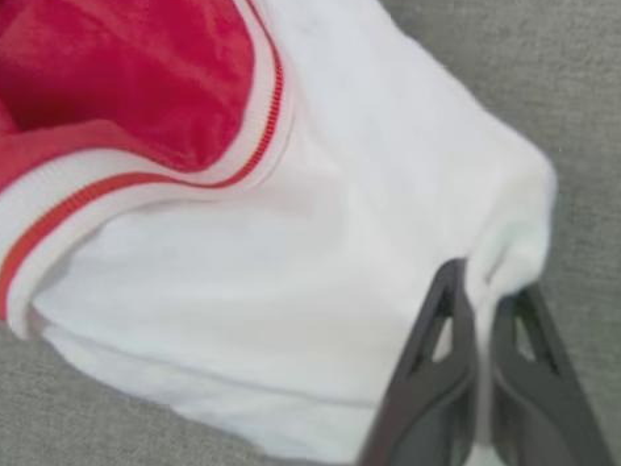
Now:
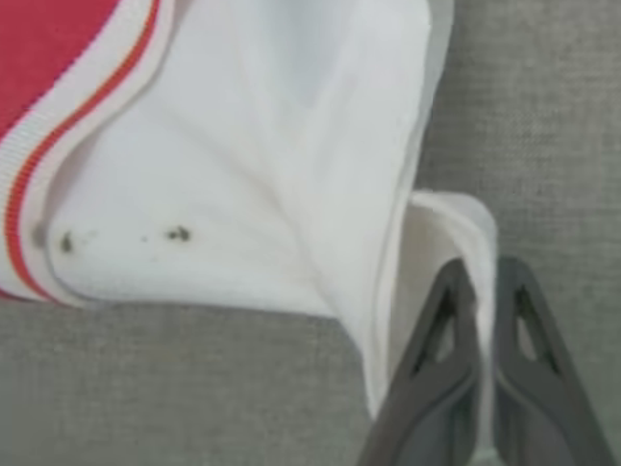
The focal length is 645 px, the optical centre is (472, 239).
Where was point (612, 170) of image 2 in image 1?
out of view
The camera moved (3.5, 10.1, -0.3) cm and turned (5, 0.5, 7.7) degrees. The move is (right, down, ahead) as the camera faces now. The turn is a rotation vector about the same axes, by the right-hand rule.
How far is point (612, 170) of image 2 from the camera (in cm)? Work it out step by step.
Match in image 1: out of view, so can't triangulate
Depth by eye ≈ 13.5 cm
